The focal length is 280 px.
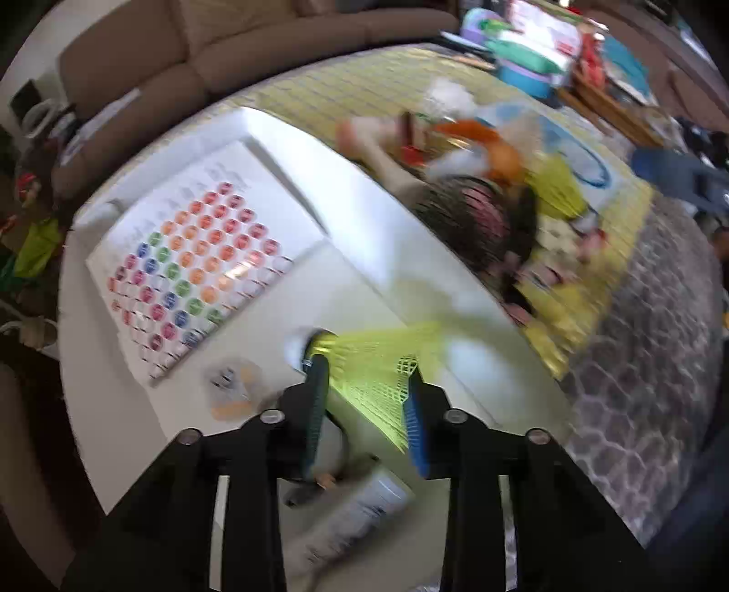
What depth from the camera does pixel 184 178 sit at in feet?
0.566

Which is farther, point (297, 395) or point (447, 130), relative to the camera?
point (447, 130)

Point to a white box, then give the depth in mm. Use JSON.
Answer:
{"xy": [283, 150], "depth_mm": 181}

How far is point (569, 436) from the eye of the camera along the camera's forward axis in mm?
131

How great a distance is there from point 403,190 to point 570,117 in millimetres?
437

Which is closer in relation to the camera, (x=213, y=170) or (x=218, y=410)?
(x=218, y=410)

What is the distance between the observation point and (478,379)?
0.134 m

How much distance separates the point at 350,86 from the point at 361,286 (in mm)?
330

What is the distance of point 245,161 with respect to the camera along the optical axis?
18.9 cm

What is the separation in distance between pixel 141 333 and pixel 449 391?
0.203 meters

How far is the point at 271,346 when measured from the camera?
16.5 cm

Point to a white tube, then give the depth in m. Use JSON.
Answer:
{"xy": [351, 515], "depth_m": 0.103}

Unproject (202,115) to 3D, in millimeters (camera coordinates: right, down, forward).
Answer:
(-254, -286, 326)

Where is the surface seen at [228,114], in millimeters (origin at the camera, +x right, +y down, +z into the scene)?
(-111, -149, 178)

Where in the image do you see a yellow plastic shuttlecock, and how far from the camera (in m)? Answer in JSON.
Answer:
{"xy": [378, 364], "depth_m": 0.116}

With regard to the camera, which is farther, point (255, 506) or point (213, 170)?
point (213, 170)

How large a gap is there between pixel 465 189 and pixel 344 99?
247 millimetres

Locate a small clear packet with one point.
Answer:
[233,387]

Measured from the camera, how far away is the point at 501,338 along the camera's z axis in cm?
10.1

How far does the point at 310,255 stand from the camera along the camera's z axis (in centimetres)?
19.2

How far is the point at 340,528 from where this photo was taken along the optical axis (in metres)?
0.100
